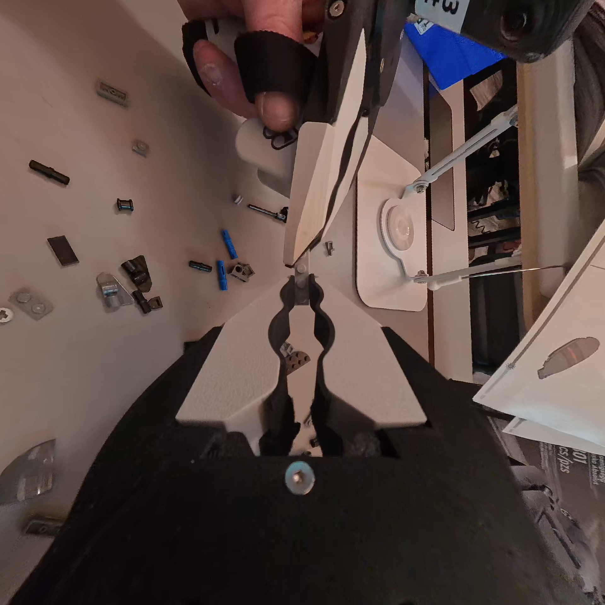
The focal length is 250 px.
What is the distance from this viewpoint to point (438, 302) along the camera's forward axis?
1.429ft

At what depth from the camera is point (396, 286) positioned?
1.153ft

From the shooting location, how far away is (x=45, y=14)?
14.7 centimetres

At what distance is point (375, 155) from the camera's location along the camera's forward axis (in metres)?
0.34

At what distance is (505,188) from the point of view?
2.16 meters

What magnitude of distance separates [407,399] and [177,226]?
18.7 centimetres

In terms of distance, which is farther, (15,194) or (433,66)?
(433,66)

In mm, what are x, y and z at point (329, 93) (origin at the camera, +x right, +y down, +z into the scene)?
(11, -86, 104)

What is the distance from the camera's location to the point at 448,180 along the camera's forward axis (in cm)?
48.6

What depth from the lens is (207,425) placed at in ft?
0.20

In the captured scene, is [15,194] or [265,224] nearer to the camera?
[15,194]

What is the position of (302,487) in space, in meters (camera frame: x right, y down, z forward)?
(0.000, 0.038, 0.052)

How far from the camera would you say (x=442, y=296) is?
0.44 metres

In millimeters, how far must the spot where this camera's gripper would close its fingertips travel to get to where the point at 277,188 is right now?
61

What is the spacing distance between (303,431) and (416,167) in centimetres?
42.1

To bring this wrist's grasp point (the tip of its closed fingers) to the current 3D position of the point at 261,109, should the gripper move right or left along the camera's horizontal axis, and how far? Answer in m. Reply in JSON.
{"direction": "left", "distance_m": 0.020}

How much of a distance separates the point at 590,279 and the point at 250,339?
8.76 inches

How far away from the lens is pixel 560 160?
188 millimetres

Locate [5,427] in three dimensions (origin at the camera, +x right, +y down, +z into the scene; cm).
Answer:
(-15.3, 6.4, 13.1)

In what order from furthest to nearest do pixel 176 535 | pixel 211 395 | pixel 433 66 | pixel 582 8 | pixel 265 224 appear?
pixel 433 66 > pixel 265 224 > pixel 582 8 > pixel 211 395 > pixel 176 535

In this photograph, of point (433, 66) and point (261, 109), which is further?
point (433, 66)

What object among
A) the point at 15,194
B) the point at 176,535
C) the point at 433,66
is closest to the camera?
the point at 176,535

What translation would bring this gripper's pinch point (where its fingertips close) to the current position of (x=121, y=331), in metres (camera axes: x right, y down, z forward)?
(-0.117, 0.033, 0.010)

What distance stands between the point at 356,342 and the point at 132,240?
164 mm

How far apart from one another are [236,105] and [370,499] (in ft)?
0.61

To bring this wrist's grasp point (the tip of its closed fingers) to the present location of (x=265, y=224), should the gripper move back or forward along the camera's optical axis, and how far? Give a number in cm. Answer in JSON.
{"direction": "forward", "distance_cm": 8.0}

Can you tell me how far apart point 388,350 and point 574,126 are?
0.25m
